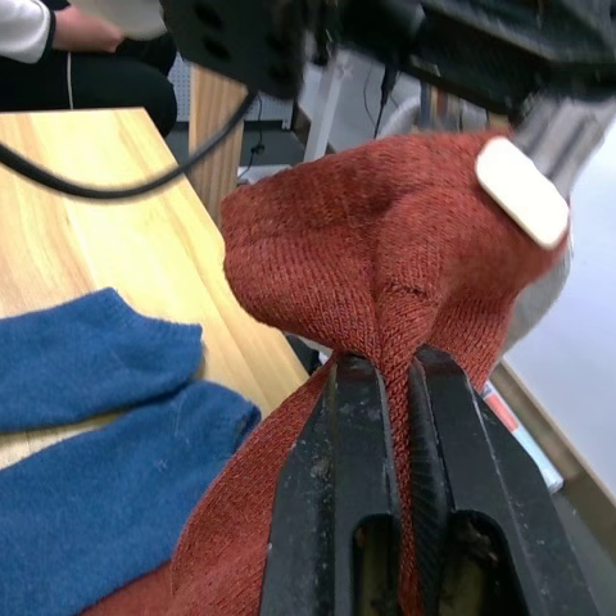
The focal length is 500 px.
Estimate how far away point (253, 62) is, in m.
0.12
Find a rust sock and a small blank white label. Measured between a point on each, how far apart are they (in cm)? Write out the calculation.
Rust sock: at (384, 268), depth ≈ 9.5 cm
Small blank white label: at (521, 190), depth ≈ 10.4 cm
Difference in the image plane ≈ 3.4 cm
Depth difference = 10.4 - 9.5 = 0.9 cm
Distance = √(difference in the image plane² + depth difference²) = √(3.4² + 0.9²) = 3.5 cm
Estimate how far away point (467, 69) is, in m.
0.11
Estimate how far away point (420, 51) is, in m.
0.11
